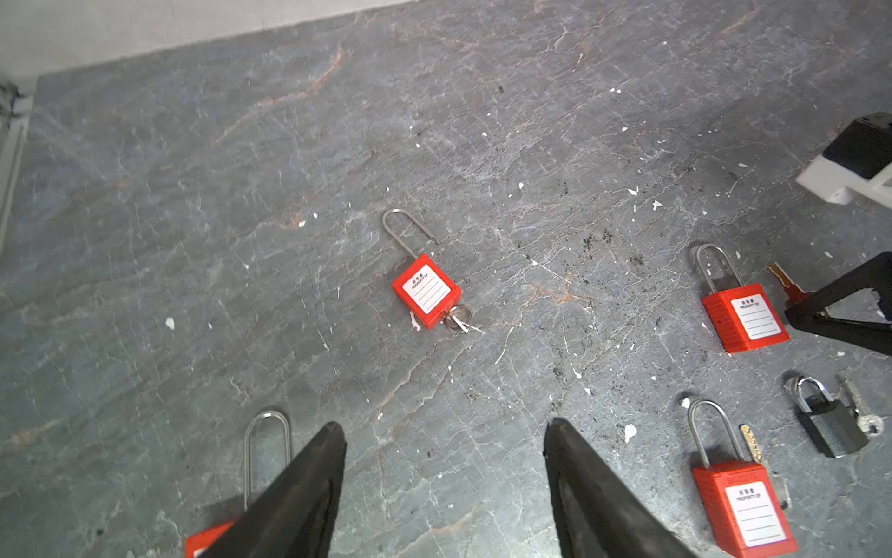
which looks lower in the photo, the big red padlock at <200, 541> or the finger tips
The big red padlock at <200, 541>.

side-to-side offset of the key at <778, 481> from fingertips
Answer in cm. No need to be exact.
Right 24 cm.

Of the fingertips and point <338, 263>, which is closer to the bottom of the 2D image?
The fingertips.

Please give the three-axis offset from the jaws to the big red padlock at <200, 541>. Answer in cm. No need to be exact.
Left 15 cm; down 14 cm; forward 4 cm.

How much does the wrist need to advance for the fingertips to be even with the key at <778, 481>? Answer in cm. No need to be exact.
Approximately 7 cm.

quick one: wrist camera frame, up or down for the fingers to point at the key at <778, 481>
Down.

